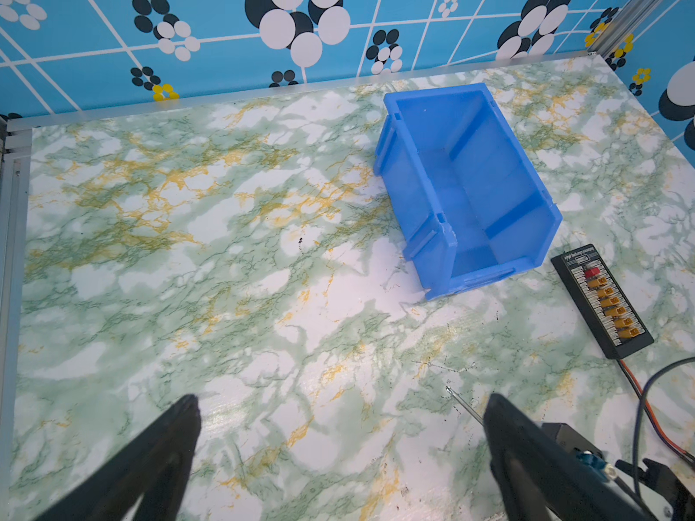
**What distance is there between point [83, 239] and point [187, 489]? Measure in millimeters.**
I'd say 295 mm.

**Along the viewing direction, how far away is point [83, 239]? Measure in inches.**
Close to 13.5 in.

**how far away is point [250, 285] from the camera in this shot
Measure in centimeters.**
Approximately 36.6 cm.

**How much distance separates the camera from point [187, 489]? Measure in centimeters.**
The camera is 29.1 cm from point [187, 489].

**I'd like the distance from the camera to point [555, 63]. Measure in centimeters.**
That's 65.9 cm.

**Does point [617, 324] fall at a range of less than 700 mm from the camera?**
yes

